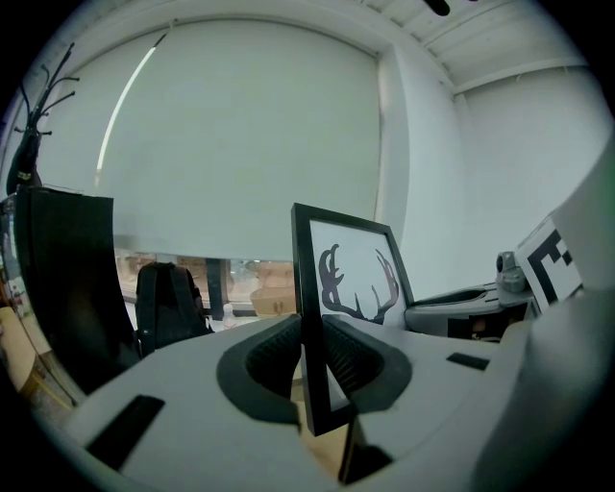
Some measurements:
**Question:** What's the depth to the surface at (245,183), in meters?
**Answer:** 0.583 meters

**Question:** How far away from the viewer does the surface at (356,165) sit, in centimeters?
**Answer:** 74.3 centimeters

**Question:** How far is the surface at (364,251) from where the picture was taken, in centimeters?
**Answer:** 15.5 centimeters

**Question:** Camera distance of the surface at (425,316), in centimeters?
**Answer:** 12.1 centimeters

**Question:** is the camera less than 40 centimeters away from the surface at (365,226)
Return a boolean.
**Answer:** true

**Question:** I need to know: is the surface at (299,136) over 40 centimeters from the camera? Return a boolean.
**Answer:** true

